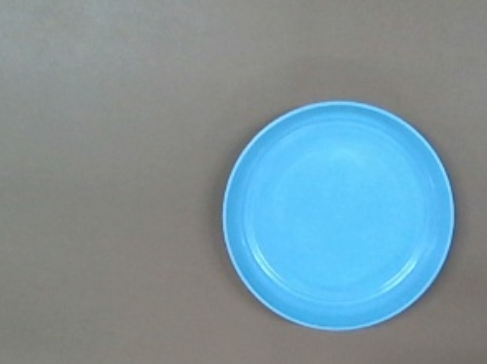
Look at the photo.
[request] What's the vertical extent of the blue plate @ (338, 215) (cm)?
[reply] 1.6
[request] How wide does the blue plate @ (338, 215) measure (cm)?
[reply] 19.8
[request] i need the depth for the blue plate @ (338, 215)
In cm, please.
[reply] 56.0
